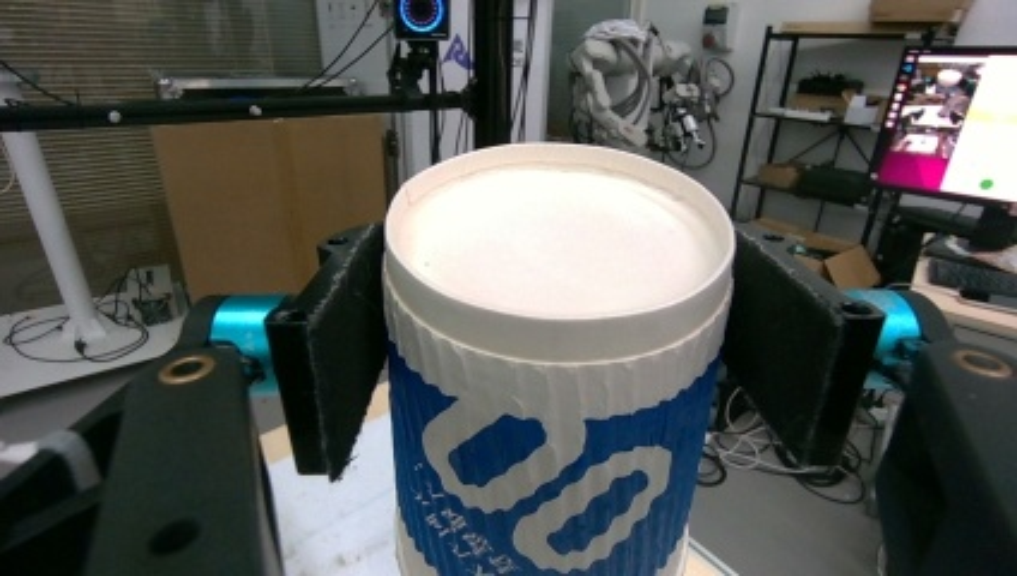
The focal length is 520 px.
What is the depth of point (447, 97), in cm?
136.5
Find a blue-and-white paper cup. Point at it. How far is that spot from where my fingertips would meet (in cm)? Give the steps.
Where the fingertips would meet: at (549, 317), depth ≈ 11.2 cm
Blue-and-white paper cup: at (560, 243), depth ≈ 8.9 cm
Forward = object depth − fingertip depth = 8.9 − 11.2 = -2.3 cm
Right of the fingertips ≈ 0.0 cm
Down from the fingertips ≈ -1.4 cm
Straight-line distance = √(forward² + right² + down²) = √((-2.3)² + 0.0² + (-1.4)²) = 2.7 cm
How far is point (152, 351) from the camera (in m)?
1.907
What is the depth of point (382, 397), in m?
0.789
